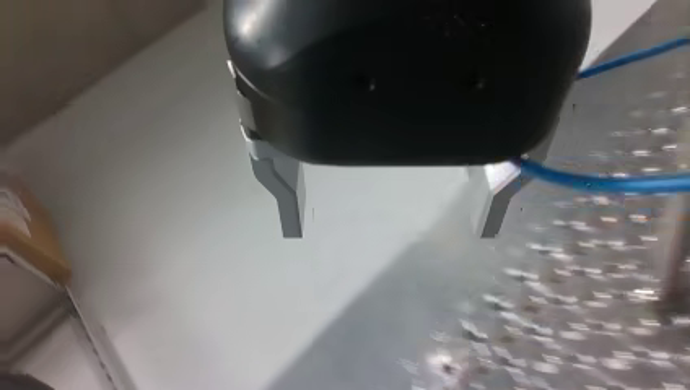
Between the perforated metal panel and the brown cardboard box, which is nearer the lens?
The perforated metal panel
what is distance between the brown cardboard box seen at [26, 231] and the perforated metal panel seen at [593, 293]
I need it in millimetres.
Roughly 1431 millimeters
